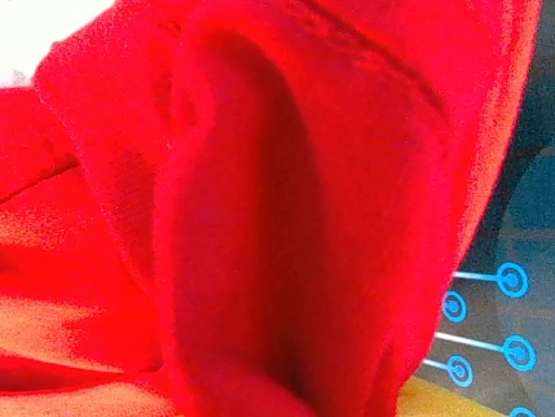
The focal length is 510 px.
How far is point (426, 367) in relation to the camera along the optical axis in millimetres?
291

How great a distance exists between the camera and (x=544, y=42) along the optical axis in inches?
7.90

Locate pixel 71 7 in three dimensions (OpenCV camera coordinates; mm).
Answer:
(-102, -101, 263)

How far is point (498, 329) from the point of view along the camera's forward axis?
0.795ft

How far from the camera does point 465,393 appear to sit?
0.877ft

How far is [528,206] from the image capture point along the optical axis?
0.716 feet

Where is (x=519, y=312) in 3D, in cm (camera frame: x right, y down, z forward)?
(11.5, 5.0, 23.0)

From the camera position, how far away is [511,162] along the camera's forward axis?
22.3 cm

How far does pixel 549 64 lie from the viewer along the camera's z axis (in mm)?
200

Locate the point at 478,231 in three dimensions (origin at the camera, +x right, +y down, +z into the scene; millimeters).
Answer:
(100, 11, 244)

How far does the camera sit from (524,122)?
8.42 inches

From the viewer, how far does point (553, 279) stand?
0.212 meters
